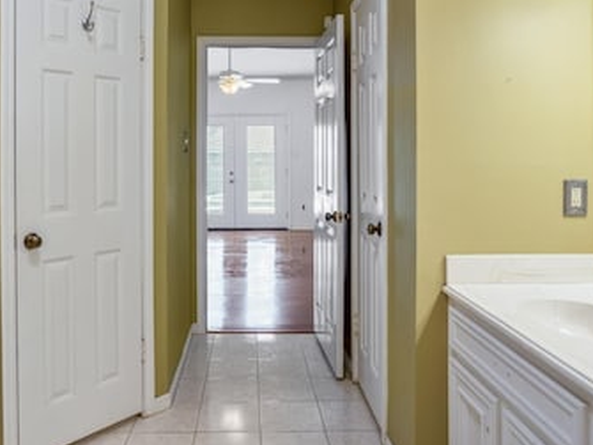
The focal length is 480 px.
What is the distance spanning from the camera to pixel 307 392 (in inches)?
109

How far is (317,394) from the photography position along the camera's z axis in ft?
9.05

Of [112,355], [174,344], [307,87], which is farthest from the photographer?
[307,87]

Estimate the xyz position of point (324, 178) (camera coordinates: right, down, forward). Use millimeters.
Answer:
(169, -305, 3170)

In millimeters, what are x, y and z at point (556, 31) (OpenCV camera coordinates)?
(916, -691, 1749)

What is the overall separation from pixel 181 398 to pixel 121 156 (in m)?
1.35

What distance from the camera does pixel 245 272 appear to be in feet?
18.3

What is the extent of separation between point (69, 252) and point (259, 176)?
6.73m

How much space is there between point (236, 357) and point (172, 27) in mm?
2096

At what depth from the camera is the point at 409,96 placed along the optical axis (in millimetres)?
1779

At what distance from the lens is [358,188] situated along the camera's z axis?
2.64 m

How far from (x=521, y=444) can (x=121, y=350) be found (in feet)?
5.50

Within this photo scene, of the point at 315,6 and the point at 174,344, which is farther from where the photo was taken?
the point at 315,6

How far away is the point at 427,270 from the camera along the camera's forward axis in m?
1.80

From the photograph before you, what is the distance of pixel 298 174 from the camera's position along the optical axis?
8.63 metres

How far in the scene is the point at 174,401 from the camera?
259 cm

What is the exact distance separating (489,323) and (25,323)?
1.72 meters

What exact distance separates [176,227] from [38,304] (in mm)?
946

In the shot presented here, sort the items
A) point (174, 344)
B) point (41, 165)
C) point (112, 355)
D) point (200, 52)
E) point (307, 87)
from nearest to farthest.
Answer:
point (41, 165), point (112, 355), point (174, 344), point (200, 52), point (307, 87)

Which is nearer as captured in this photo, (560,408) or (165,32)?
(560,408)

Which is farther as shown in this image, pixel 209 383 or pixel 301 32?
pixel 301 32

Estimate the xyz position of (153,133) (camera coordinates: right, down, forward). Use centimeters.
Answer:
(-72, -44, 227)

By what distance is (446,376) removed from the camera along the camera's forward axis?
1850 millimetres
